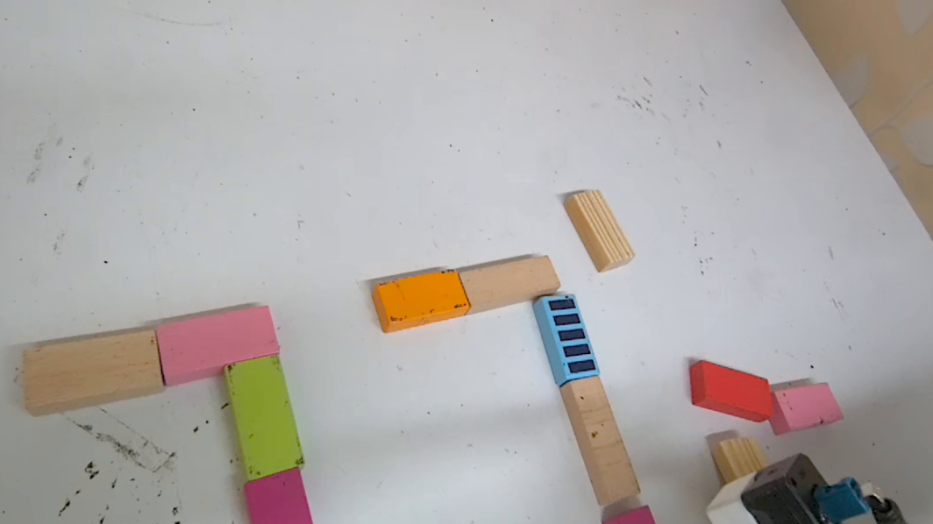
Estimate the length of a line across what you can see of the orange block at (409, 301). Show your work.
True span ≈ 5.8 cm
Opposite edges: (377, 309), (463, 290)
Apparent span = √((463 - 377)² + (309 - 290)²) = 88 px
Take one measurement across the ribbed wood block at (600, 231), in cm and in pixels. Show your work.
True span ≈ 6.4 cm
Opposite edges: (578, 191), (619, 267)
Apparent span = √((619 - 578)² + (267 - 191)²) = 86 px
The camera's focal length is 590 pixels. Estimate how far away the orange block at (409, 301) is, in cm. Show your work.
Depth = focal length · true span / apparent span = 590 · 5.8 / 88 = 38.9 cm
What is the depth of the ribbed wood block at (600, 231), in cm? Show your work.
Depth = focal length · true span / apparent span = 590 · 6.4 / 86 = 43.9 cm
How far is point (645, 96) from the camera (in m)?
0.565
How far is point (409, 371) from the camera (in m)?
0.364
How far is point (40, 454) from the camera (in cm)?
28.4
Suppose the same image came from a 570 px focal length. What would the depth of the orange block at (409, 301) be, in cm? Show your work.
Depth = focal length · true span / apparent span = 570 · 5.8 / 88 = 37.6 cm
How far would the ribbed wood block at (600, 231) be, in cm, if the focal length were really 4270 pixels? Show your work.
Depth = focal length · true span / apparent span = 4270 · 6.4 / 86 = 317.8 cm
